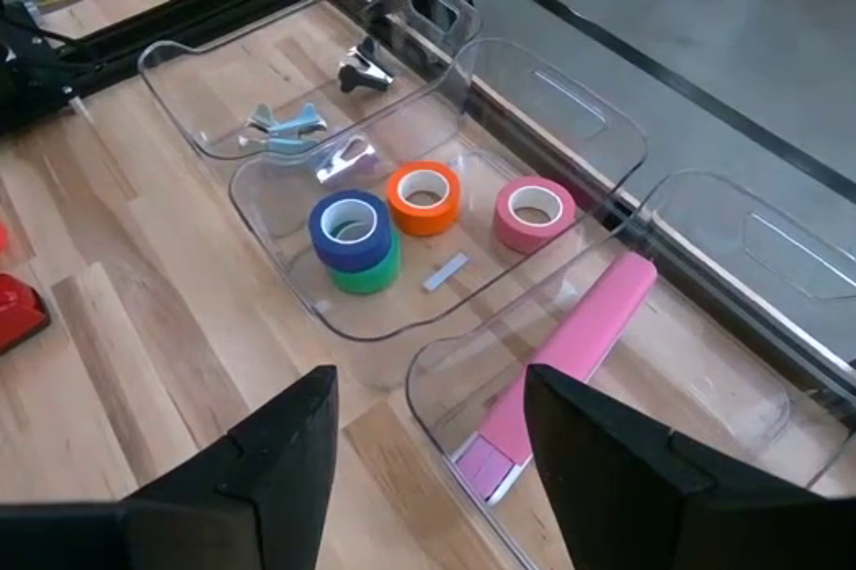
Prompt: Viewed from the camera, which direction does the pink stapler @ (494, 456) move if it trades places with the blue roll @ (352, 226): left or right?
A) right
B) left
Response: B) left

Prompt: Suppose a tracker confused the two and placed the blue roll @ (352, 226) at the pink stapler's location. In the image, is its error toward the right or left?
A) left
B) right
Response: B) right

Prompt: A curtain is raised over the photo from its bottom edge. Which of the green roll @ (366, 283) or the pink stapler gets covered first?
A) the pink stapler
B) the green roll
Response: A) the pink stapler

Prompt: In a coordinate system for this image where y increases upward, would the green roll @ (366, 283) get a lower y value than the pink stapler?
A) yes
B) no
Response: B) no

